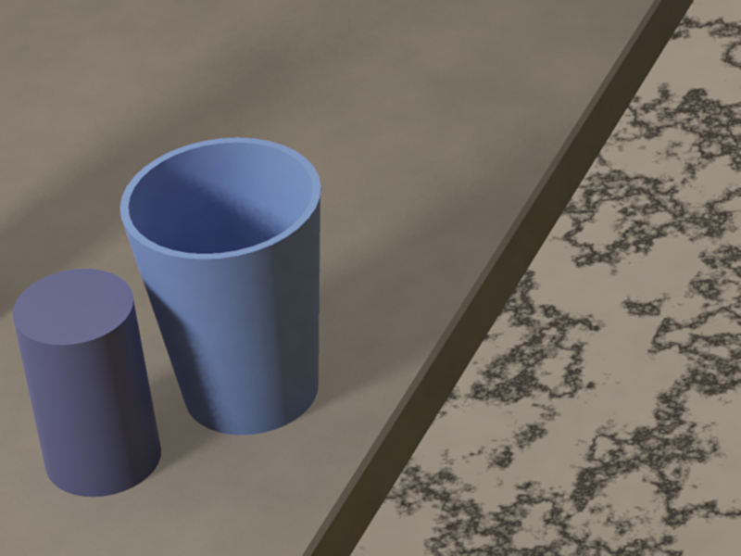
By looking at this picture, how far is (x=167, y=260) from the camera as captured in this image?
1202 millimetres

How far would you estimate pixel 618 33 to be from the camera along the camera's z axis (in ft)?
4.756

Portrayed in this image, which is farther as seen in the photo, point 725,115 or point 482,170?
point 725,115

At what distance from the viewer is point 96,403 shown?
1214 millimetres

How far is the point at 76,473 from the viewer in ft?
4.052

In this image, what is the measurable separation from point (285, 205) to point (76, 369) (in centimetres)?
11.0

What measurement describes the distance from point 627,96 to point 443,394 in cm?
21.1

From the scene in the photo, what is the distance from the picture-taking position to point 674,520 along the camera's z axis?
219.1cm

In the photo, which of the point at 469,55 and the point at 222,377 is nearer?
the point at 222,377

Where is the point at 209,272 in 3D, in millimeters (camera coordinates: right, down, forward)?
(-58, -2, 1199)

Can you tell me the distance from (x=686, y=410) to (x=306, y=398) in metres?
1.044

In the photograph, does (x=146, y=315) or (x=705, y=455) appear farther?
(x=705, y=455)

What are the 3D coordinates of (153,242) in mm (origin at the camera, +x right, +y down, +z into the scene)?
(-82, -14, 1249)

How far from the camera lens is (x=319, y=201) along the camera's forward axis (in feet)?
3.993

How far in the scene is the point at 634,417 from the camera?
2.278 meters

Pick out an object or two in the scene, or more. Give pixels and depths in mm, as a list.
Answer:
- cup (239, 298): 1209 mm

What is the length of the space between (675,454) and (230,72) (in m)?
0.858

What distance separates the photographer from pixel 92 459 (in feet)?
4.033
